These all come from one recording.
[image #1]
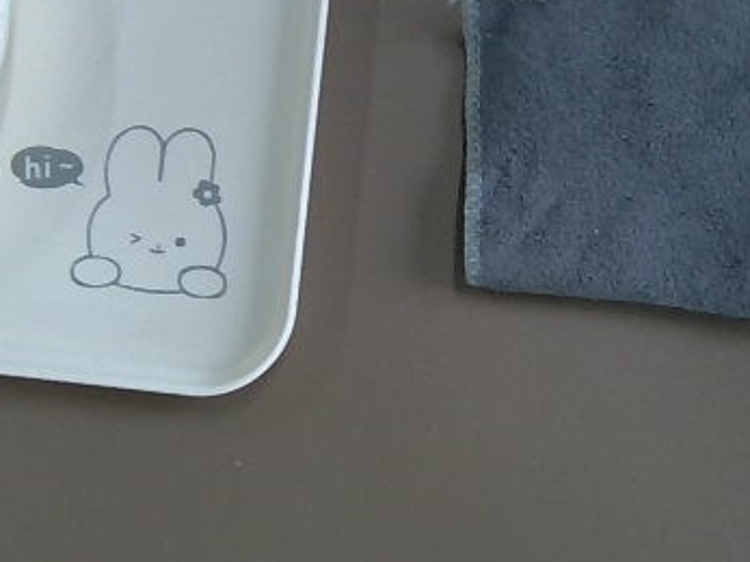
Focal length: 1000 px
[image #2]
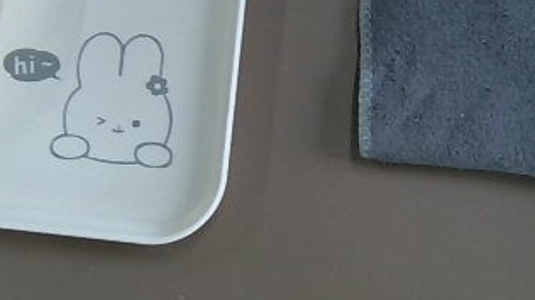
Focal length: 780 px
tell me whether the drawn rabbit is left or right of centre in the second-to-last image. Left.
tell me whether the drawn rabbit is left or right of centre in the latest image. Left.
